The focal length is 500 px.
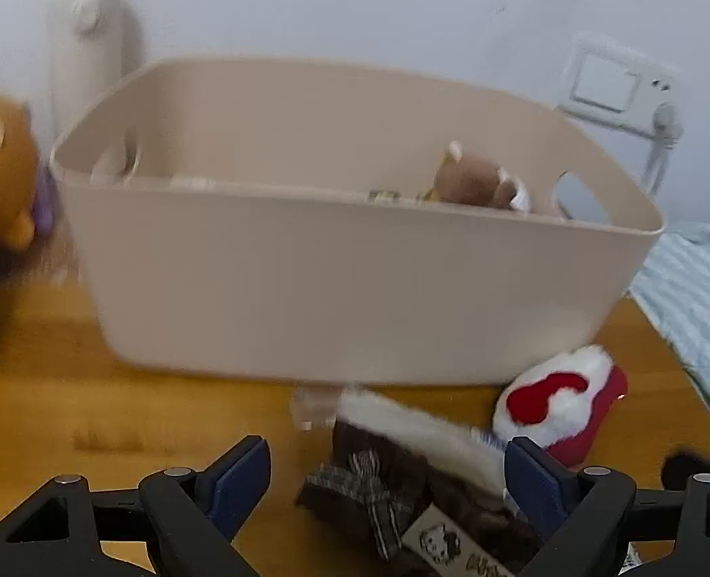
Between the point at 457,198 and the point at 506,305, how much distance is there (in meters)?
0.144

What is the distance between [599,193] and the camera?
0.942 feet

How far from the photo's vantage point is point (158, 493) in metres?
0.087

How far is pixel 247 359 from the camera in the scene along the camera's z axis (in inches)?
9.41

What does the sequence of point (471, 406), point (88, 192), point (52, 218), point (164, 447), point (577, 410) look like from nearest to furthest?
point (88, 192) → point (577, 410) → point (164, 447) → point (471, 406) → point (52, 218)

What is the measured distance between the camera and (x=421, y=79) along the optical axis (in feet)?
1.137

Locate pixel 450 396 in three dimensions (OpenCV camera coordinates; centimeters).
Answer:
(5.2, 5.9, 26.8)

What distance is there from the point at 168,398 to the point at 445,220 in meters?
0.165

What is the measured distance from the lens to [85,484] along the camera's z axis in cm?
8.8

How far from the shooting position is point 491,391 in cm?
27.5

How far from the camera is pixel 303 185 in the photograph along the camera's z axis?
38.6 centimetres

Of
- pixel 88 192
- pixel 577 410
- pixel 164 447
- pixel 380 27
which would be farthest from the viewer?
pixel 380 27

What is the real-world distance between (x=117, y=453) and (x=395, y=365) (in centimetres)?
14.4

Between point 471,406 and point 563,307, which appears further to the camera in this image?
point 471,406

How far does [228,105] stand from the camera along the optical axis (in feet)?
1.128

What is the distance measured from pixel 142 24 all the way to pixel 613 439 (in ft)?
1.581

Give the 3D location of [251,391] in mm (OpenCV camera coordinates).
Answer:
(-54, 53, 255)

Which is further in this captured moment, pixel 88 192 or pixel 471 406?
pixel 471 406

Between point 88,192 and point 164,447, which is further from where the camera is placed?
point 164,447

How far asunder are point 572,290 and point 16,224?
0.352 m

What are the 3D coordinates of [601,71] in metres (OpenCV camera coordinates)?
(0.252, -0.233, 0.447)

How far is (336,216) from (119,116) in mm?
176

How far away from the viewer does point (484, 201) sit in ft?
1.091
